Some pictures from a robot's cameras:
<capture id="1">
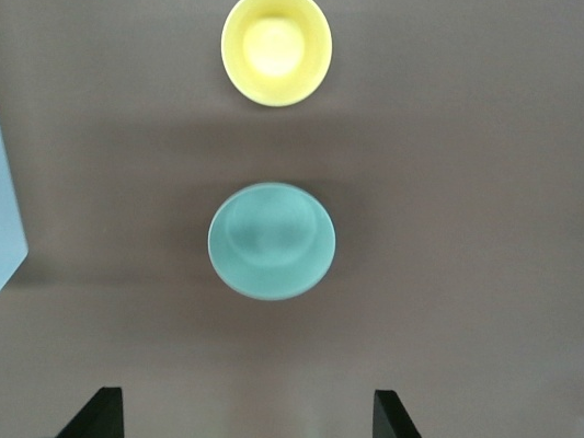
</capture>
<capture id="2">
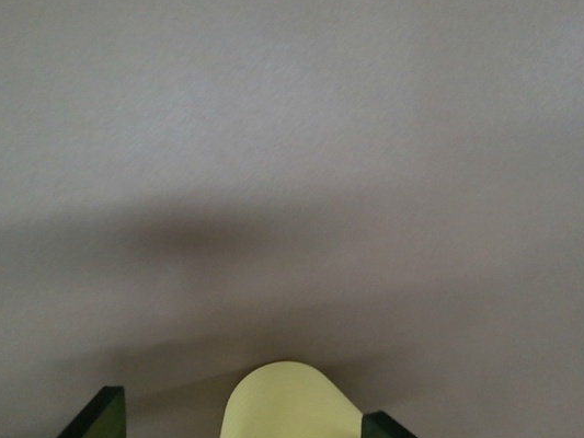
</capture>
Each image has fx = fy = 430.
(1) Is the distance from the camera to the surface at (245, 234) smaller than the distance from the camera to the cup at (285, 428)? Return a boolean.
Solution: False
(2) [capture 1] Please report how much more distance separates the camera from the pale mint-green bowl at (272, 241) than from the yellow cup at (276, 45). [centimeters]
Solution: Roughly 8.5 centimetres
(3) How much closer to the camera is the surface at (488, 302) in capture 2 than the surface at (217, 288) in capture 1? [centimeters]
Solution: 25.1 centimetres
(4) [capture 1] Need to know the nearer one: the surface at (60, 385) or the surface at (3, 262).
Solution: The surface at (3, 262)
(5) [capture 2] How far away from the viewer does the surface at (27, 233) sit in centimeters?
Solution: Roughly 17.4 centimetres
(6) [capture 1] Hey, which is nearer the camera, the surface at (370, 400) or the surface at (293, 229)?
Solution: The surface at (293, 229)
